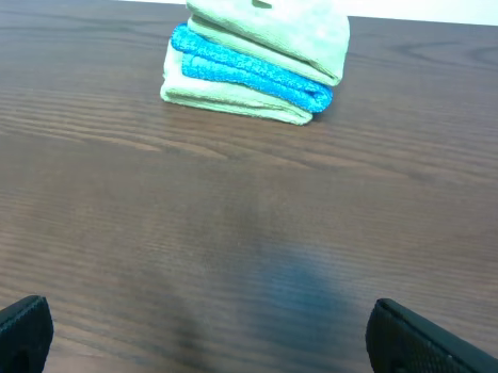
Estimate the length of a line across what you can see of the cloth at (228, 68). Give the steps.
Actual size ≈ 15.5 cm
Edge pixels: (171, 44), (323, 110)
Size in the image = sqrt((323 - 171)^2 + (110 - 44)^2) = 166 px
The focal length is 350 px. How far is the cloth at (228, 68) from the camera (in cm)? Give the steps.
Depth = focal length * actual size / size in the image = 350 * 15.5 / 166 = 32.7 cm
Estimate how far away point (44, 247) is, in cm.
25.5
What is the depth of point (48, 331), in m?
0.097
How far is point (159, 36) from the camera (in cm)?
48.0
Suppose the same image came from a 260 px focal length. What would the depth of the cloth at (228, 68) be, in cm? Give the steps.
Depth = focal length * actual size / size in the image = 260 * 15.5 / 166 = 24.3 cm
